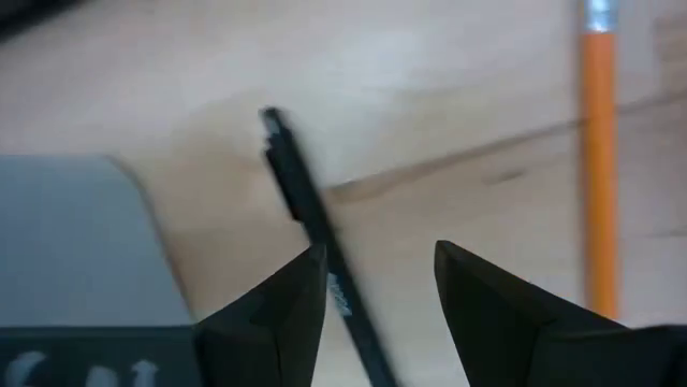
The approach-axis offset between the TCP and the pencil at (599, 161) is 0.011 meters.
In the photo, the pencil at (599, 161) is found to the right of the gripper.
